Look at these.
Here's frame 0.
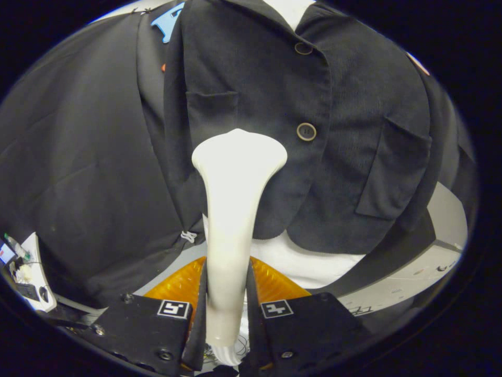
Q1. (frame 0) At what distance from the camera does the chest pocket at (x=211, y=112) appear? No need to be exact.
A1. 17cm

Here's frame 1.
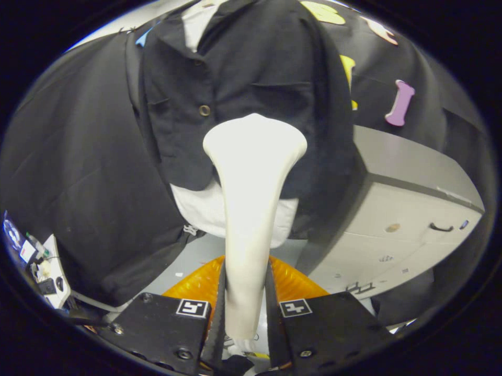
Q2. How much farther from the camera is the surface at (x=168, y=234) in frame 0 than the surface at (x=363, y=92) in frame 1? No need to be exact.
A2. 62cm

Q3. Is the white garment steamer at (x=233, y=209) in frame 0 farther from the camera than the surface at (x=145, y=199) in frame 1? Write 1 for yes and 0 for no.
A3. 0

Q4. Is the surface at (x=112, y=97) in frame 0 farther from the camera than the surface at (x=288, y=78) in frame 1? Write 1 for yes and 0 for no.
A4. 1

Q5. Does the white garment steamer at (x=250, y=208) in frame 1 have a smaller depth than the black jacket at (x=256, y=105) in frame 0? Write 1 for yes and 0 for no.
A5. 1

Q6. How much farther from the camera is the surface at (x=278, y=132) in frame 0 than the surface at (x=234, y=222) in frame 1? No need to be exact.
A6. 4cm

